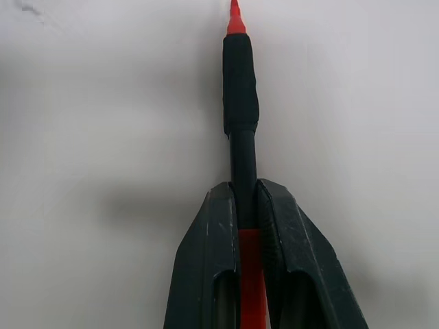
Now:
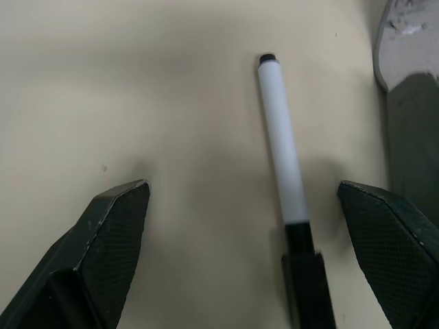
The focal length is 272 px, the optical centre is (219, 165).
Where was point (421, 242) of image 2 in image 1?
on the gripper
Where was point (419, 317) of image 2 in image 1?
on the gripper
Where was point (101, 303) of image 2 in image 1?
on the gripper
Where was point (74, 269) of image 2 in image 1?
on the gripper
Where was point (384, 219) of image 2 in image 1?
on the gripper
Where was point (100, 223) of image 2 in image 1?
on the gripper
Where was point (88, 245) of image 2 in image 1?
on the gripper
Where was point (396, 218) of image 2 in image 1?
on the gripper
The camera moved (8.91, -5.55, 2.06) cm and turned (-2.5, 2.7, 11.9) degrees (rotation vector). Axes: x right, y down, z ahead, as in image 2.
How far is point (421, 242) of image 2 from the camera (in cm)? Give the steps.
Same point in image 1: it moves with the camera, so can't triangulate
Estimated depth ≈ 6.1 cm
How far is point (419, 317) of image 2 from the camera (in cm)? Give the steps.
Same point in image 1: it moves with the camera, so can't triangulate
Estimated depth ≈ 6.2 cm
